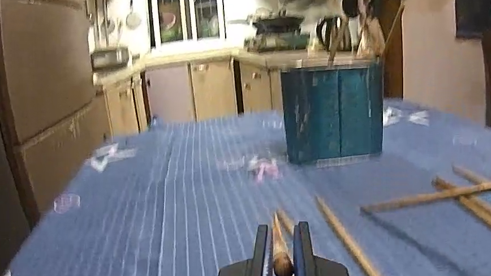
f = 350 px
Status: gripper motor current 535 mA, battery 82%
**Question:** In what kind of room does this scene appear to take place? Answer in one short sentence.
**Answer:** It appears to take place in a kitchen.

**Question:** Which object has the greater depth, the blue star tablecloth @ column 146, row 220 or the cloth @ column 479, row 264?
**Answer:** the blue star tablecloth

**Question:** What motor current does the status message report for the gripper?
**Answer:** 535 mA

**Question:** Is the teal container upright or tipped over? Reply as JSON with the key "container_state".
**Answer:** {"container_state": "upright"}

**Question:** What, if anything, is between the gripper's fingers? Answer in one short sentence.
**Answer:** A thin, light-brown wooden stick is between the gripper's fingers.

